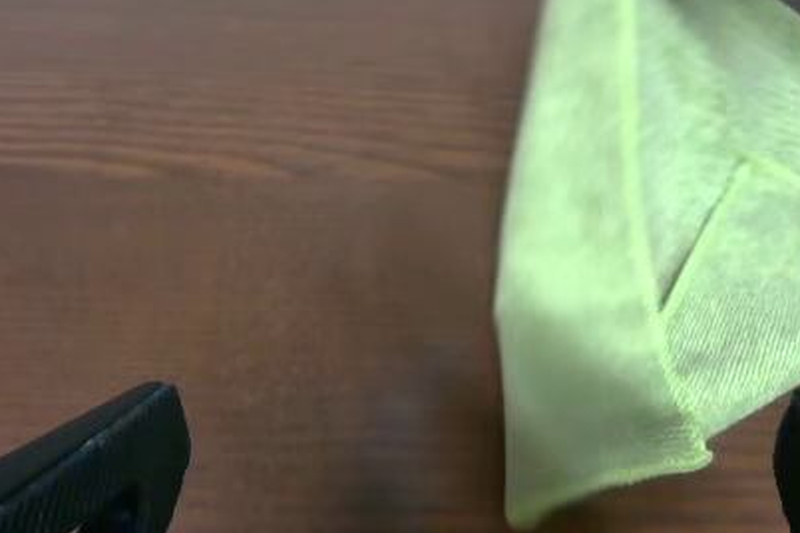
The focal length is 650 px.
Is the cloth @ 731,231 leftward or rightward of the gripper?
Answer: right
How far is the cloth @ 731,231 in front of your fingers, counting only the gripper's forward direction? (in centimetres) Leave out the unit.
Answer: 19.1
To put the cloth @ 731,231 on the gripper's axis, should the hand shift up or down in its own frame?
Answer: down
